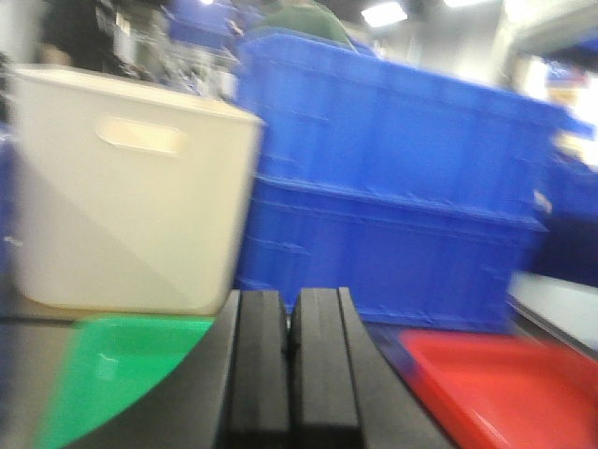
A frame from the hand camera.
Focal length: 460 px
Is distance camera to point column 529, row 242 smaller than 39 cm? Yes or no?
No
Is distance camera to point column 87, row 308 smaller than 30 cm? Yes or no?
No
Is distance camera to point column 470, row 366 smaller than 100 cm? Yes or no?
Yes
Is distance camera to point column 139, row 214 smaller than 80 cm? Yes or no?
Yes
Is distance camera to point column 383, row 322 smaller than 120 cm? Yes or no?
Yes
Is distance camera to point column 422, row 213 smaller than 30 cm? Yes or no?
No
